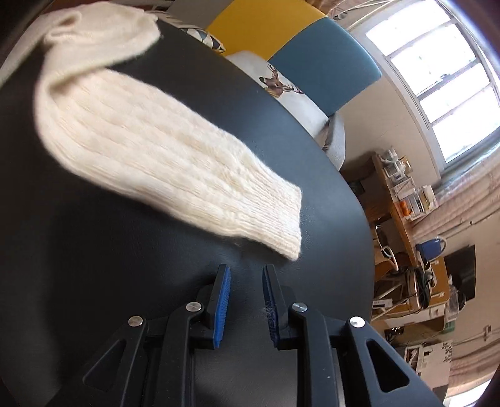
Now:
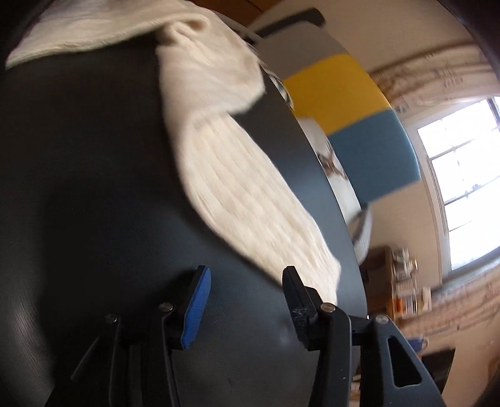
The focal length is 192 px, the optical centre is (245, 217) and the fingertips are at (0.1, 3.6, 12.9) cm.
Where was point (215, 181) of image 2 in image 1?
[78, 128]
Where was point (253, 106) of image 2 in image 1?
[144, 53]
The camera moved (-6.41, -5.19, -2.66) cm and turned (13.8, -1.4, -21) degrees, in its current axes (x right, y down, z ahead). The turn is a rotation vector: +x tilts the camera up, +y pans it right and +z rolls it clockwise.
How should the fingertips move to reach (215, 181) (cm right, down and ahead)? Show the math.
Match in image 1: (78, 128)
Lens distortion: too large to triangulate
Depth ~ 14.3 cm
Right of the camera = (x - centre x) * depth / focal length = (215 - 245) * 14.3 / 192 = -2.2 cm
Down from the camera = (y - centre y) * depth / focal length = (181 - 217) * 14.3 / 192 = -2.7 cm
From the fingertips = (right, down, depth) - fingertips = (-2.2, -2.7, 14.3) - (0.1, 3.6, 12.9) = (-2.3, -6.3, 1.4) cm
Would closing now pinch that exact spot? no
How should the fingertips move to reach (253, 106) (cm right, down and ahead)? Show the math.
Match in image 1: (144, 53)
Lens distortion: too large to triangulate
Depth ~ 25.4 cm
Right of the camera ~ 1.2 cm
Down from the camera ~ -16.5 cm
From the fingertips = (right, down, depth) - fingertips = (1.2, -16.5, 25.4) - (0.1, 3.6, 12.9) = (1.1, -20.1, 12.5) cm
Would closing now pinch that exact spot? no
